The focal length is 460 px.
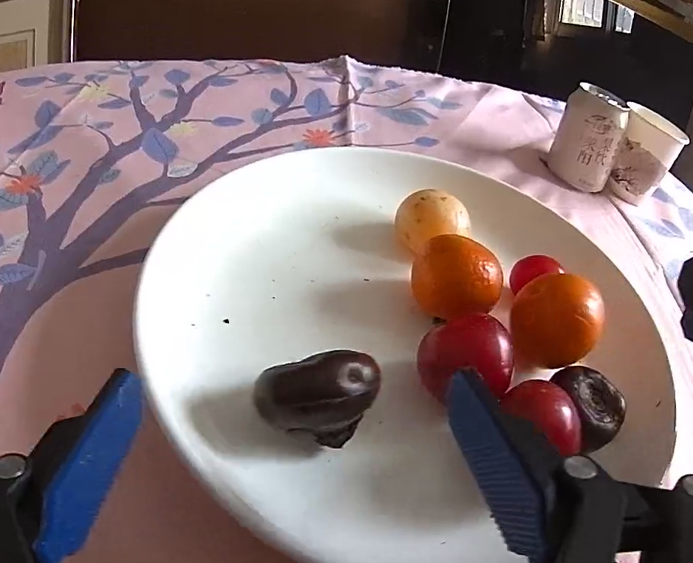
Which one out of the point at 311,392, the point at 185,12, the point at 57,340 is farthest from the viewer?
the point at 185,12

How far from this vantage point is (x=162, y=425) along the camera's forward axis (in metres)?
0.123

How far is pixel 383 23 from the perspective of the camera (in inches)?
37.47

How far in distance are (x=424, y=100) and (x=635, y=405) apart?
36.9 centimetres

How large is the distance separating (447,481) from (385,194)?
0.177m

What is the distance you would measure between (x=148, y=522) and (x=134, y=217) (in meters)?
0.173

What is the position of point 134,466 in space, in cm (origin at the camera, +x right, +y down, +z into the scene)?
(-7.5, 6.9, 14.4)

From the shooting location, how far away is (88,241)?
220mm

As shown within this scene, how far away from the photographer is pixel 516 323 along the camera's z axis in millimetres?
191

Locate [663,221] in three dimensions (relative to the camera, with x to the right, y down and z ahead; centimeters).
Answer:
(31.4, -5.3, 36.4)

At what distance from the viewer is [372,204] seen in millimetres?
273

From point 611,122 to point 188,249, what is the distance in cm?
35.5

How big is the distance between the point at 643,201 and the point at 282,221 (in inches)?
14.60

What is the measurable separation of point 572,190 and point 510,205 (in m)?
0.147

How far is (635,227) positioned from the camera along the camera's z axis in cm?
34.3

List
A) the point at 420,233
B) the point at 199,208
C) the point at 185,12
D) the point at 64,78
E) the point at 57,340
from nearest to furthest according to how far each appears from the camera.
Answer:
the point at 57,340 < the point at 199,208 < the point at 420,233 < the point at 64,78 < the point at 185,12

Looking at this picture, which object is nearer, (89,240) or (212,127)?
(89,240)

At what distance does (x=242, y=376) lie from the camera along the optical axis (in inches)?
6.93

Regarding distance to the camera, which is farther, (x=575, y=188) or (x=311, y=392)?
(x=575, y=188)

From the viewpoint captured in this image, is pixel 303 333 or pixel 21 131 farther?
pixel 21 131

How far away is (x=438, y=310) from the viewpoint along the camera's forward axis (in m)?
0.203

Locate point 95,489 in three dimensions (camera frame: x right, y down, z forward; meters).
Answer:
(-0.049, 0.043, 0.075)

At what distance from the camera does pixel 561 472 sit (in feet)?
0.238
